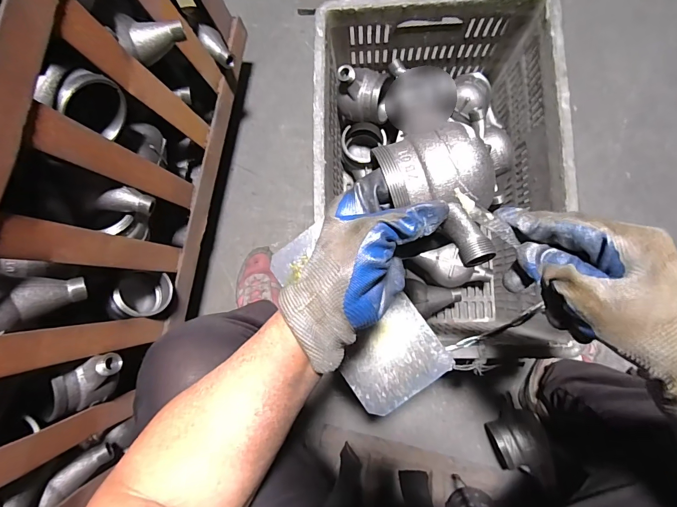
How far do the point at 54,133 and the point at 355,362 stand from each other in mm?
389

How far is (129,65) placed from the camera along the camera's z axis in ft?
1.41

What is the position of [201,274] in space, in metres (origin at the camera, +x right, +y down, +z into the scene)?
(-0.272, 0.042, 0.752)

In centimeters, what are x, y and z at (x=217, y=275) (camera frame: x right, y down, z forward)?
(-23.9, 4.4, 75.4)

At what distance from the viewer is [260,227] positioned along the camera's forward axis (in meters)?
0.74

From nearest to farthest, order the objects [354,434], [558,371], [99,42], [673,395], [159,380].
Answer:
[673,395] < [159,380] < [99,42] < [558,371] < [354,434]

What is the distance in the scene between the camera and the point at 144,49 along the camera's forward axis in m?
0.44

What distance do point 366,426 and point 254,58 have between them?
75.9 cm

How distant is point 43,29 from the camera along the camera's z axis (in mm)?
318

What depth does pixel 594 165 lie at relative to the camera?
718 mm

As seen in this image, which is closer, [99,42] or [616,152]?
[99,42]

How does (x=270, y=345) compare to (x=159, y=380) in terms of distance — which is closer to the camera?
(x=270, y=345)

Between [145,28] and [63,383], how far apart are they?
42.1cm

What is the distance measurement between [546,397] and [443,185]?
504 millimetres

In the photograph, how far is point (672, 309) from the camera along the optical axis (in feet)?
0.68

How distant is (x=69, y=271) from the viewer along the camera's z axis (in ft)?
1.43

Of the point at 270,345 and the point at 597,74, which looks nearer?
the point at 270,345

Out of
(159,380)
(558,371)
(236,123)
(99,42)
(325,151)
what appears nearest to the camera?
(159,380)

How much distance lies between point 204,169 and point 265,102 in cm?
22.7

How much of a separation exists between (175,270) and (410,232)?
46.6cm

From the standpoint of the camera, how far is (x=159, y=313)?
0.58m

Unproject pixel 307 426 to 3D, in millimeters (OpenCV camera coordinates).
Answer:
(-56, 317, 695)

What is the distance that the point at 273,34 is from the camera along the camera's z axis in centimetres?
78.0
